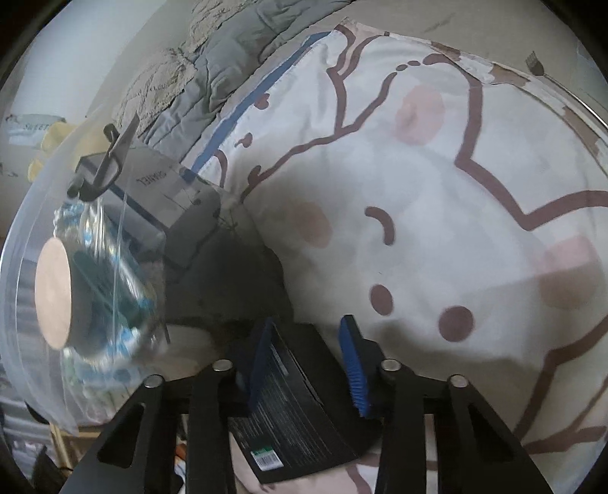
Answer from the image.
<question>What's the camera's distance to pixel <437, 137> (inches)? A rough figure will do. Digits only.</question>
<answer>6</answer>
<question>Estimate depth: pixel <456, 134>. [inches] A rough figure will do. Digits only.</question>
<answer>5</answer>
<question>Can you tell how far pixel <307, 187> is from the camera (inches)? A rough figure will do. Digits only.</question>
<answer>8</answer>
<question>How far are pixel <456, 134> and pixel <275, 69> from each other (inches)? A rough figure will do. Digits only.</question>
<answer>14</answer>
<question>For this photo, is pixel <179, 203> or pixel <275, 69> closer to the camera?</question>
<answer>pixel <179, 203></answer>
